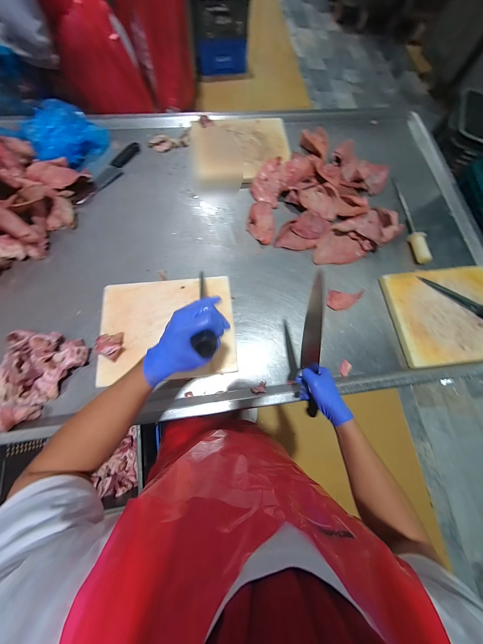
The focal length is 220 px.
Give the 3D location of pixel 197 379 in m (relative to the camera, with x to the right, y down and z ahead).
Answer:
(-0.123, 0.160, 0.617)

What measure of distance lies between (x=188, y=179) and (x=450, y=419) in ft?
6.322

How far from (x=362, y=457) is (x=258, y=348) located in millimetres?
353

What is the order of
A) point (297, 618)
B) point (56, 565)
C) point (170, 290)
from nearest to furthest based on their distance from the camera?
point (297, 618), point (56, 565), point (170, 290)

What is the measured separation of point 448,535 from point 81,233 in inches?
86.55

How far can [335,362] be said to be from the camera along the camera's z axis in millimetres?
650

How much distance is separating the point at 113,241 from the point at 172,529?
78.5 centimetres

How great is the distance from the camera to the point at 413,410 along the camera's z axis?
4.518 ft

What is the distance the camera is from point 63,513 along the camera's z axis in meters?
0.225

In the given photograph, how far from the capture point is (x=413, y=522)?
34.5 centimetres

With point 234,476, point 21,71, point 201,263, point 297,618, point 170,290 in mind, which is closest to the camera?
point 297,618

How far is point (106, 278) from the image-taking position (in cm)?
67.9

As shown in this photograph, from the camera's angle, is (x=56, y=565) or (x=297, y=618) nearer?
(x=297, y=618)

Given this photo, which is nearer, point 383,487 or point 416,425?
point 383,487

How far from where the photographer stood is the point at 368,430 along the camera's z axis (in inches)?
57.56

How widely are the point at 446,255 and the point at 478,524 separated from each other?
1518 millimetres

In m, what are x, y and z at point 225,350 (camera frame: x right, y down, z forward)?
(-0.046, 0.080, 0.616)

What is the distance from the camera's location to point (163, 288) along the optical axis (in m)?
0.668

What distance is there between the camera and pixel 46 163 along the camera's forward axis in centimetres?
73.5

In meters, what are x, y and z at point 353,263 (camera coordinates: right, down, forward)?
(0.375, -0.194, 0.745)

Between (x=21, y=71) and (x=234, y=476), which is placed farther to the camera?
(x=21, y=71)

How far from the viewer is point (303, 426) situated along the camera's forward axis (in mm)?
1309

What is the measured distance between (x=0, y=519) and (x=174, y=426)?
42.2 centimetres
